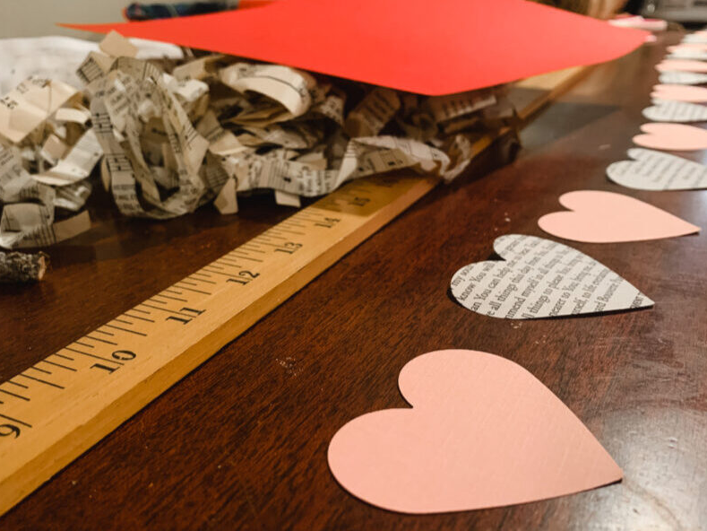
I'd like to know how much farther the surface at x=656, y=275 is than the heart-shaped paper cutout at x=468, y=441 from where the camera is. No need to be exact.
~2 inches.

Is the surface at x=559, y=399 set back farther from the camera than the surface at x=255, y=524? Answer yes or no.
Yes.

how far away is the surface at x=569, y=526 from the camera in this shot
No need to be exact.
~4 inches.

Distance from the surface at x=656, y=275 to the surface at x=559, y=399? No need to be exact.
~2 inches.

